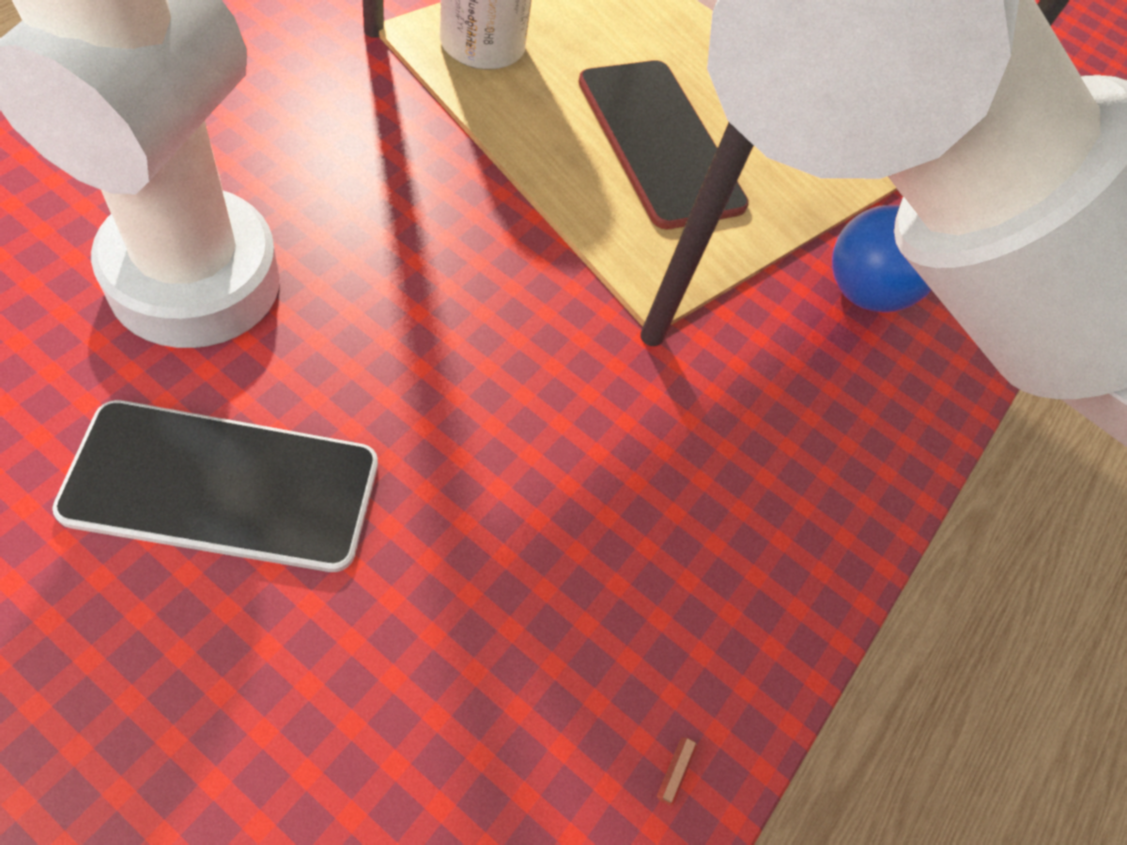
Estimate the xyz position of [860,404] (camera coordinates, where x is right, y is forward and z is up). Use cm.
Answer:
(18.3, 52.6, 1.1)

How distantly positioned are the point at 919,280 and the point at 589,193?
0.704 feet

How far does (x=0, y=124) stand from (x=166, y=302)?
7.93 inches

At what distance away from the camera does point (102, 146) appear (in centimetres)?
34.8

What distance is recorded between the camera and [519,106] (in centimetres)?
59.7

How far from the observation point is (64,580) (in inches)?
15.77

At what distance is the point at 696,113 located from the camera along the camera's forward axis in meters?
0.611

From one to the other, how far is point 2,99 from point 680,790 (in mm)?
417

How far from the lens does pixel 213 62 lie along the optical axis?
1.194ft

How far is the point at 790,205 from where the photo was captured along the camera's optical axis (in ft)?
1.946

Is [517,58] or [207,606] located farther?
[517,58]

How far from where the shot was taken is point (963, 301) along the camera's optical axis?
0.262 meters

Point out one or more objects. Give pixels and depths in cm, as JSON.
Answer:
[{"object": "phone", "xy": [656, 138], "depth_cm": 59.1}]

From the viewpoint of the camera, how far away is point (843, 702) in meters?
1.403

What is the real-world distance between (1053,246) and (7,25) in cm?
221.3

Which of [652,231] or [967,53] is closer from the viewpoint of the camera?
[967,53]

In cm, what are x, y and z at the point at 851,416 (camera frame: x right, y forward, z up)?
(17.5, 52.1, 0.4)

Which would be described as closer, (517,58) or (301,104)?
(301,104)
